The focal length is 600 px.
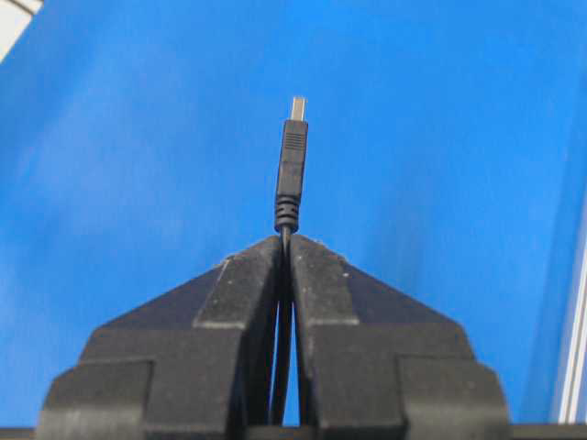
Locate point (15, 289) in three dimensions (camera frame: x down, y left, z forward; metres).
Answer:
(0.023, 0.102, 0.221)

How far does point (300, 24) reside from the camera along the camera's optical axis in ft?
0.920

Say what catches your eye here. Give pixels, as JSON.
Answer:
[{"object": "wire", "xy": [293, 175]}]

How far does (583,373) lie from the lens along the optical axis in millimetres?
198

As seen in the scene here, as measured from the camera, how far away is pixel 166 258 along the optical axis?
0.748 ft

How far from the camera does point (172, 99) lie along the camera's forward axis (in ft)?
0.853

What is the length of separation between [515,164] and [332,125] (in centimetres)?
7.8

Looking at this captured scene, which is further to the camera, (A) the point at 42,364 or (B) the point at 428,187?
(B) the point at 428,187

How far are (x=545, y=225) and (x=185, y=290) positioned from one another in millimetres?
183

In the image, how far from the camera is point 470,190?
245mm

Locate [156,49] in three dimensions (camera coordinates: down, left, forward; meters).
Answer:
(-0.081, 0.061, 0.271)

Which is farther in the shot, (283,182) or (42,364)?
(42,364)

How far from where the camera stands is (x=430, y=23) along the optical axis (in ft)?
0.930

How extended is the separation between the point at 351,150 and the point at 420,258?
0.055 m

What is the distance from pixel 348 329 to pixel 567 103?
0.753 feet

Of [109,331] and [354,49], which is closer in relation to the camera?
[109,331]

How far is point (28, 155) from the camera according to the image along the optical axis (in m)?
0.246

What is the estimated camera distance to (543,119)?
0.261 meters
